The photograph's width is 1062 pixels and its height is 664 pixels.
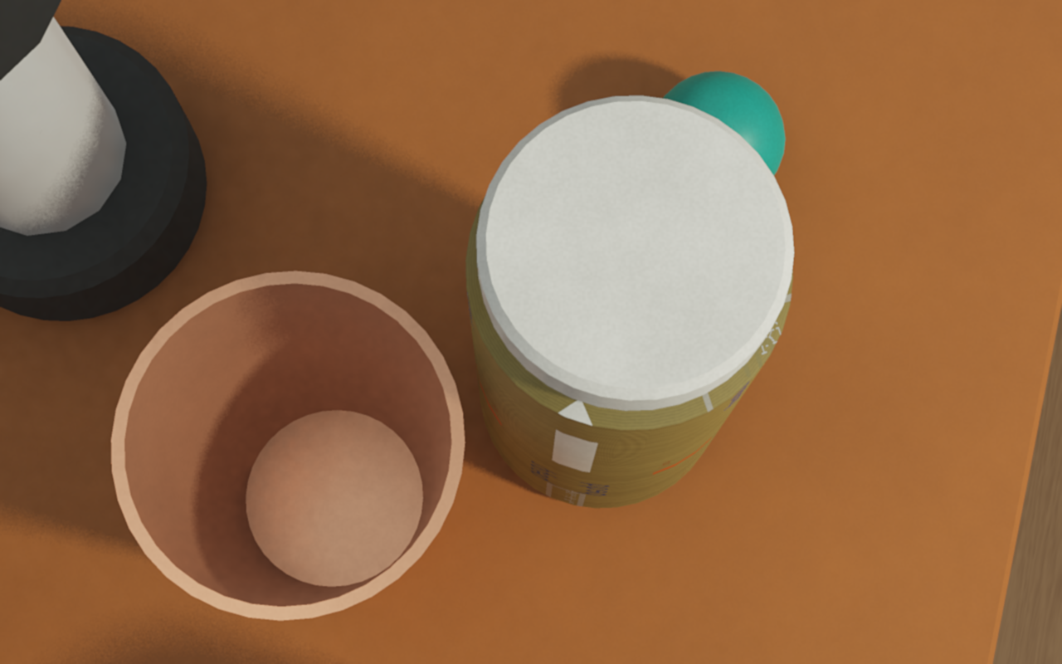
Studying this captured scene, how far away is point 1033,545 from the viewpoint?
1.22 metres

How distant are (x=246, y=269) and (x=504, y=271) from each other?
178 mm

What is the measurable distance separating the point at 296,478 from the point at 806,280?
16.2 centimetres

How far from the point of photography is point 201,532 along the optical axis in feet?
1.35

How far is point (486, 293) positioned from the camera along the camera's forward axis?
32.6 cm

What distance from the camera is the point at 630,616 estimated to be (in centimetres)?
46.1

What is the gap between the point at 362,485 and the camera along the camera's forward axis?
46.5cm

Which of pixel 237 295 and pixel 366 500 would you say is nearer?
pixel 237 295

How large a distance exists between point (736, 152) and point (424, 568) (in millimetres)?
184

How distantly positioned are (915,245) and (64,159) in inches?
9.74

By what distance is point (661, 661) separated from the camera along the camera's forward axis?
1.503 feet

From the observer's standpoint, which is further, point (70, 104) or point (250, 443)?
point (250, 443)

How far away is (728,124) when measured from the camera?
1.489ft

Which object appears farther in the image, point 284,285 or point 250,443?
point 250,443

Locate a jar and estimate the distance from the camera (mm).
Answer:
(623, 295), 324 mm

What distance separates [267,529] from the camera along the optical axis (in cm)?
46.2

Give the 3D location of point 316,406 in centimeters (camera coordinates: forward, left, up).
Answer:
(46.5, 6.2, -2.1)

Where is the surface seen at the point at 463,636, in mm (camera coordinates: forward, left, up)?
(459, 19, -86)
